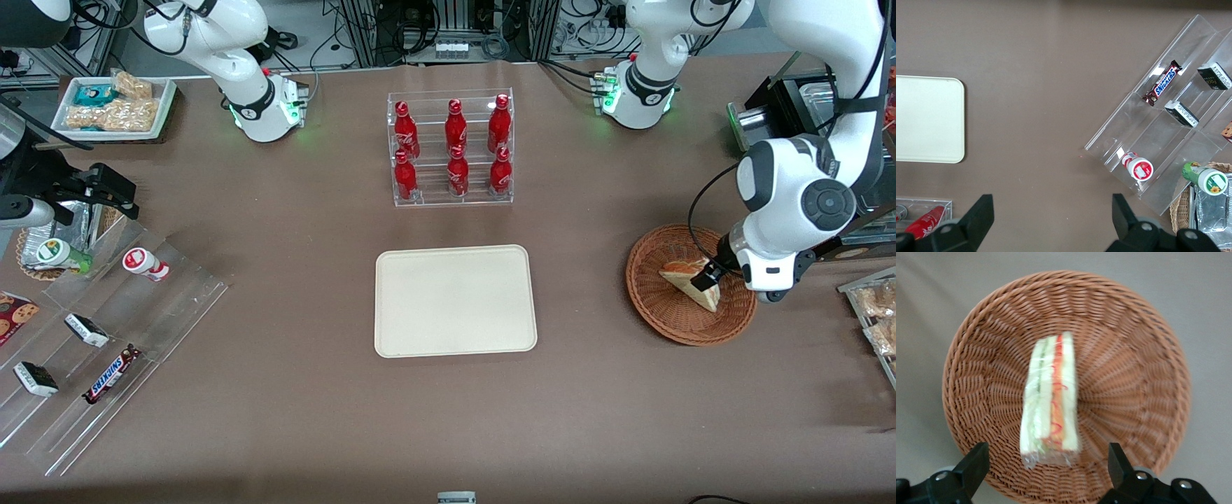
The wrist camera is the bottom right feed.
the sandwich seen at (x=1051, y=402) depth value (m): 0.187
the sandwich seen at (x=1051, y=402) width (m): 0.052
